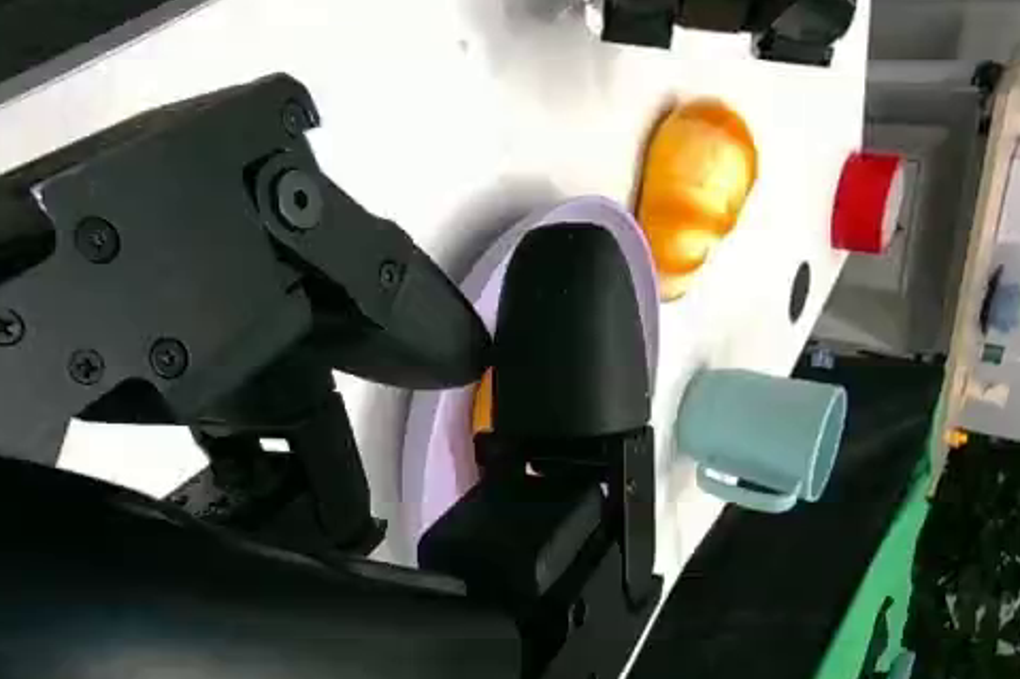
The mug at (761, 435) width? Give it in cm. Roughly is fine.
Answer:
Probably around 11 centimetres.
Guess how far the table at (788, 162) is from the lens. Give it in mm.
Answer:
Around 636 millimetres.
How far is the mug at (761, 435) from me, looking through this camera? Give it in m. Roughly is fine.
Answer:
I'd say 0.54 metres.
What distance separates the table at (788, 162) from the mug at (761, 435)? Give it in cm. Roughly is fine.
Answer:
Close to 24 centimetres.
